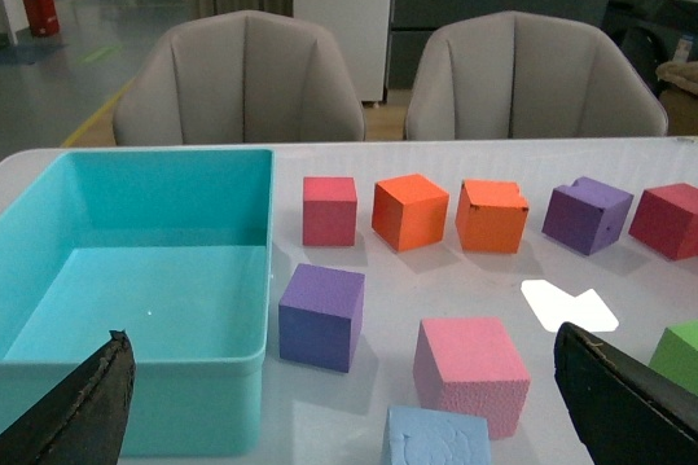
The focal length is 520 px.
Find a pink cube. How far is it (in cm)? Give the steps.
Position in the image: (330, 200)
Edge pixels: (330, 178), (330, 245)
Apparent size = 245 - 178 = 67 px
Real size ≈ 7.6 cm
Distance = focal length · real size / apparent size = 520 · 7.6 / 67 = 59.0 cm
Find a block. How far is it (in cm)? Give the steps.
Position in the image: (323, 302)
Edge pixels: (311, 364), (328, 268)
Apparent size = √((328 - 311)² + (364 - 268)²) = 97 px
Real size ≈ 8.0 cm
Distance = focal length · real size / apparent size = 520 · 8.0 / 97 = 42.9 cm
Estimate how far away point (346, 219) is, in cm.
56.8
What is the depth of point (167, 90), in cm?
101.2
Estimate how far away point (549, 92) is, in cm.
104.9
